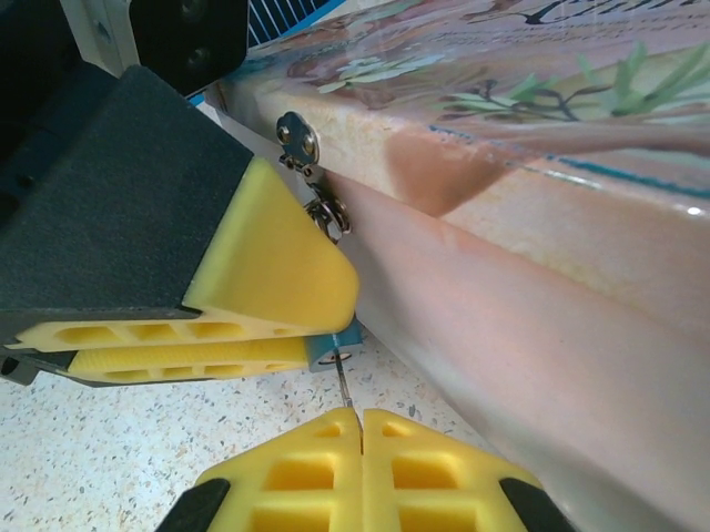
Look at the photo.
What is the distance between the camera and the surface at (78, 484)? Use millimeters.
It's 221 mm away.
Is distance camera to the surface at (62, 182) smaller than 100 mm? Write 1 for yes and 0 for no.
1
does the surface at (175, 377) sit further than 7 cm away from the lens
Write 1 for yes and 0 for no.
1
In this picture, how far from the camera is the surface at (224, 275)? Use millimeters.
79 mm or so.
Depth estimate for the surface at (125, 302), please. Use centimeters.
Estimated at 7.2 cm.
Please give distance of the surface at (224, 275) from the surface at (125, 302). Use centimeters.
Somewhere around 1.7 cm.
